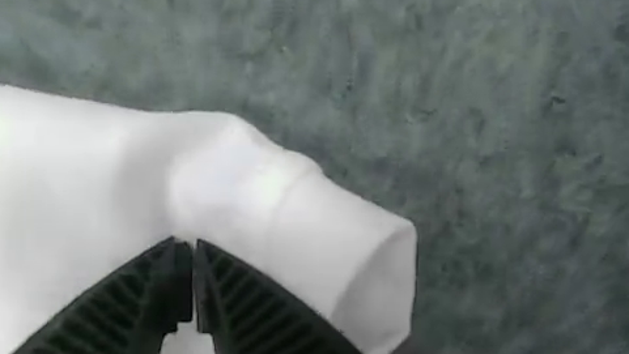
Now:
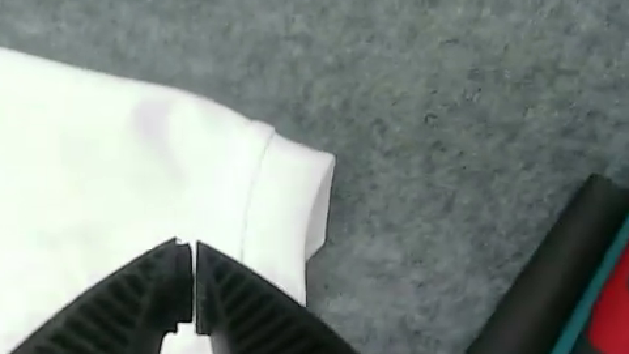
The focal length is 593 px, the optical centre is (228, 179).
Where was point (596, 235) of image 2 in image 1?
out of view
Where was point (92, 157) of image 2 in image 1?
[32, 172]
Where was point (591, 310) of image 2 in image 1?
out of view
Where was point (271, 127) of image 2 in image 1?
moved
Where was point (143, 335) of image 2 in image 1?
on the gripper
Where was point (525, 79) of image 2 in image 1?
out of view
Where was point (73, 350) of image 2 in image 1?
on the gripper
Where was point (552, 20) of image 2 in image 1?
out of view
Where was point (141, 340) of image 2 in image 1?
on the gripper
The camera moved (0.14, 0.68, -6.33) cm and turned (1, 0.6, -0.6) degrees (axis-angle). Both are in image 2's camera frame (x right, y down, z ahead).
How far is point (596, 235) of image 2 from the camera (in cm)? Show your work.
Same point in image 1: out of view, so can't triangulate
Estimated depth: about 17.8 cm
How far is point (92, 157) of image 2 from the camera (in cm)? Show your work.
Same point in image 1: (32, 172)
Lens distortion: small
Without the rotation = (32, 172) rotated by (-1, -0.6, 0.6) degrees = (25, 180)
Disparity in x = 25 - 92 = -67 px
Pixels from centre = 25 - 228 = -203 px
Depth = (focal length * move right - pixels from centre * move ahead) / disparity = (593 * 0.14 - (-203) * (-6.33)) / (-67) = (83.02 - 1284.99) / (-67) = -1201.97 / (-67) = 17.9 cm
